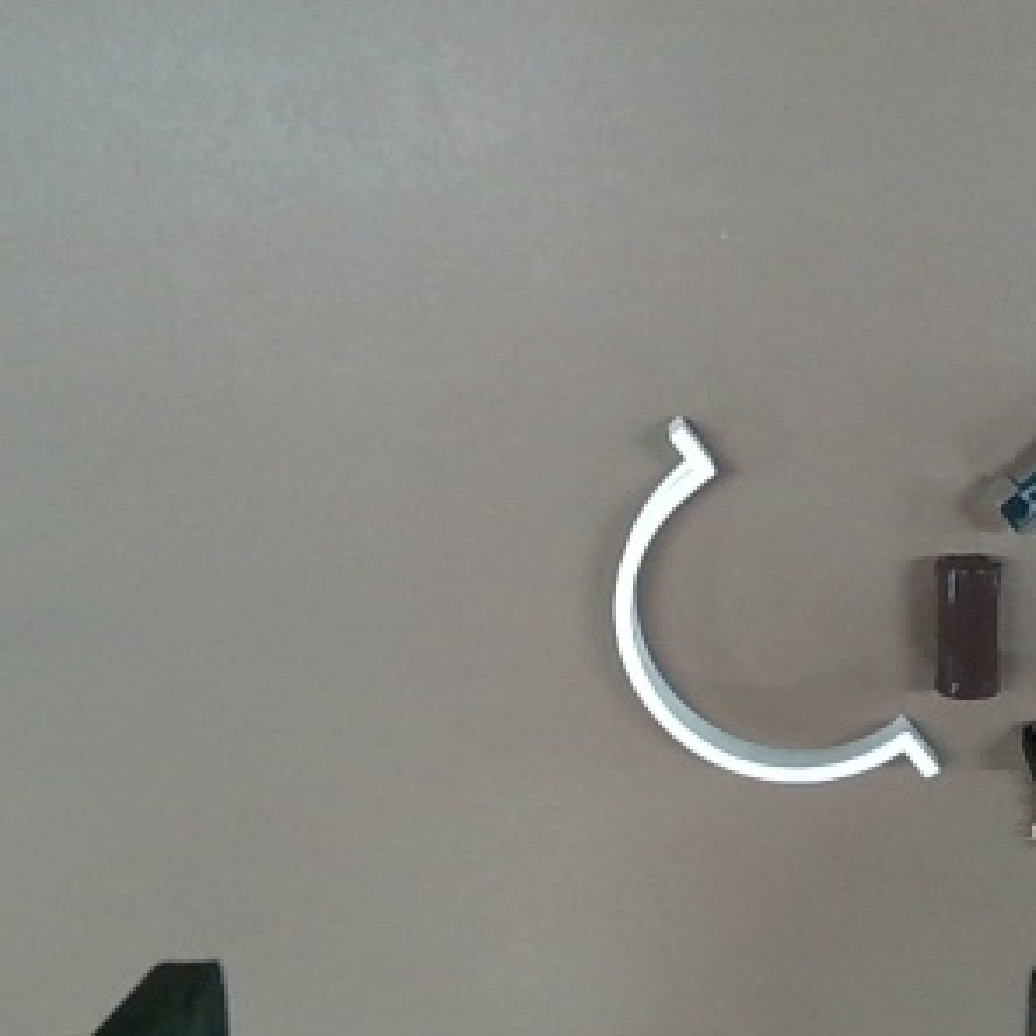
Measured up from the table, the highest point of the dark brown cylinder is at 1.0 inches.
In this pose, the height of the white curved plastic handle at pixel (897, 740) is 0.9 inches.
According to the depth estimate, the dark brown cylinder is 23.6 inches from the camera.
